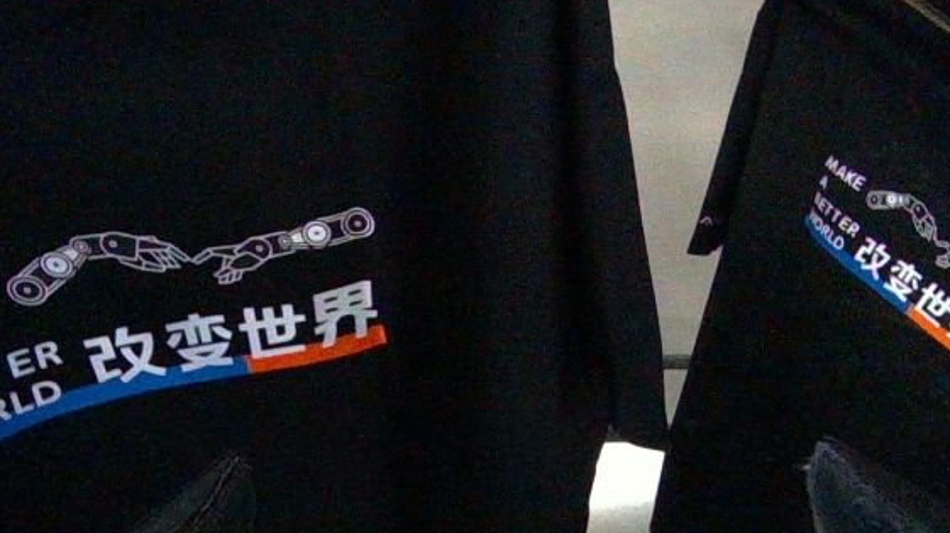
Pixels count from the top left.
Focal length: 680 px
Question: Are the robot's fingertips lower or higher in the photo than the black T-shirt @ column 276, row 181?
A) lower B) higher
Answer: A

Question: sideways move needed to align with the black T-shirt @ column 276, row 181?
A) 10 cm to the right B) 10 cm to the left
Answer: B

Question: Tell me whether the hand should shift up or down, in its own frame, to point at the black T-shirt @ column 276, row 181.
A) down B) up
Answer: A

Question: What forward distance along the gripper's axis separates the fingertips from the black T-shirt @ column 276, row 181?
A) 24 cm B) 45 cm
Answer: A

